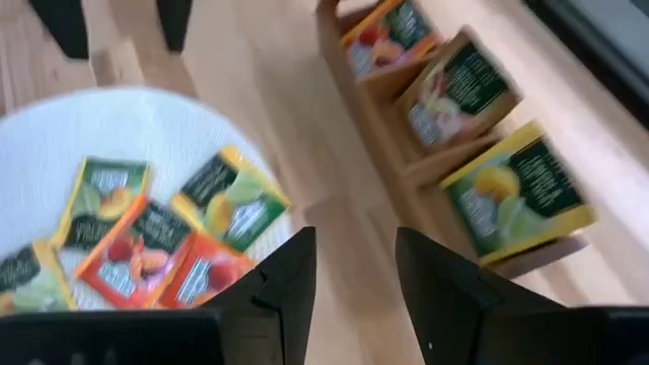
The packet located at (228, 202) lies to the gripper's left.
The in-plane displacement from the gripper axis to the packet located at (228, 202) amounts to 9 centimetres left and 5 centimetres down.
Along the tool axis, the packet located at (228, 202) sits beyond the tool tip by 14 centimetres.
